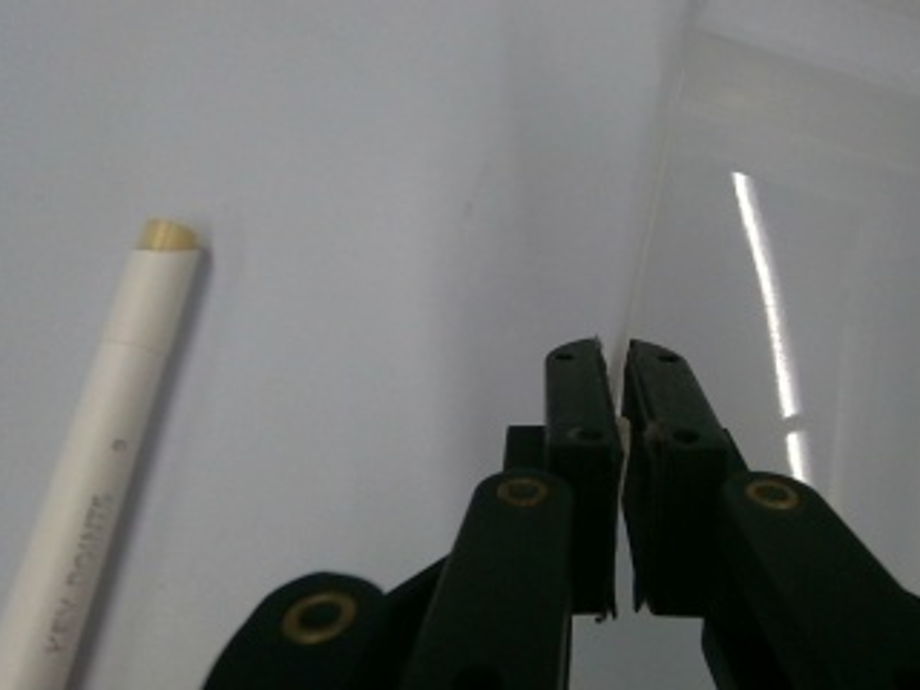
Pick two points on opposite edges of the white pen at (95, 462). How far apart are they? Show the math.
Real span ≈ 1.3 cm
Opposite edges: (64, 451), (131, 475)
Span in pixels = sqrt((131 - 64)^2 + (475 - 451)^2) = 71 px
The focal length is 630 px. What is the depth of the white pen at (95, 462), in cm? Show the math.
Depth = focal length * real span / span in pixels = 630 * 1.3 / 71 = 11.5 cm
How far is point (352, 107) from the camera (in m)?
0.16
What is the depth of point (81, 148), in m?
0.15
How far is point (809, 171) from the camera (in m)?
0.13
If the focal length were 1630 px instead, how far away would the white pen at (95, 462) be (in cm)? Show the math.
Depth = focal length * real span / span in pixels = 1630 * 1.3 / 71 = 29.8 cm
